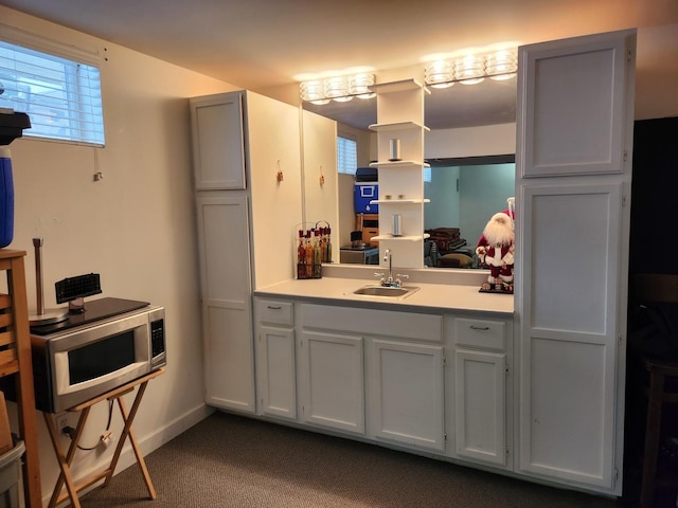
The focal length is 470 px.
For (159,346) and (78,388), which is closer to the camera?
(78,388)

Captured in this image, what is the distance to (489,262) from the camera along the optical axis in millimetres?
2734

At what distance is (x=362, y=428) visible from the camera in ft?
8.89

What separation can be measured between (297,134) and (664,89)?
2.21 metres

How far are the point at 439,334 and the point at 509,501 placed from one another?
852 millimetres

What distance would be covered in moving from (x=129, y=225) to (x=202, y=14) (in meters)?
1.20

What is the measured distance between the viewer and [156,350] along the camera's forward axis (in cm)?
226

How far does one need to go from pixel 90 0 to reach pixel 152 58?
2.51 feet

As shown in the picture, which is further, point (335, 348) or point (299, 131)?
point (299, 131)

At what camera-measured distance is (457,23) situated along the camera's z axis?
7.54 ft

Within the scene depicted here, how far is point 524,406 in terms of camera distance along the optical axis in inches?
90.1

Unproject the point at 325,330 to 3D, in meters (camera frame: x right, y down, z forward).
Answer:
(-0.08, 0.44, 2.74)

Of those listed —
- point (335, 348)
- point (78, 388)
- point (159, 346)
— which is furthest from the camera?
point (335, 348)

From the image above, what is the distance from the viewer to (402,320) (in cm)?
252

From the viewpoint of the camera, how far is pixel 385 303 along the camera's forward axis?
100 inches

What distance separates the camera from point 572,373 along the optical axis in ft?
7.22

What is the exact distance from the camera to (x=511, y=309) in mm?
2342

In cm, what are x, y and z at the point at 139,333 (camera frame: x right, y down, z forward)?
(-91, 37, 217)

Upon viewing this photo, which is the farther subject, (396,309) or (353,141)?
(353,141)

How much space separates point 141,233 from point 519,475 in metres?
2.42

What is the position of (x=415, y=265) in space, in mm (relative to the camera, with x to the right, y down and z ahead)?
(508, 74, 3133)

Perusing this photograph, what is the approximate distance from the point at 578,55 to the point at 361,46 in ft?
3.64

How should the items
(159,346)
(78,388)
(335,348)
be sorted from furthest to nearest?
1. (335,348)
2. (159,346)
3. (78,388)
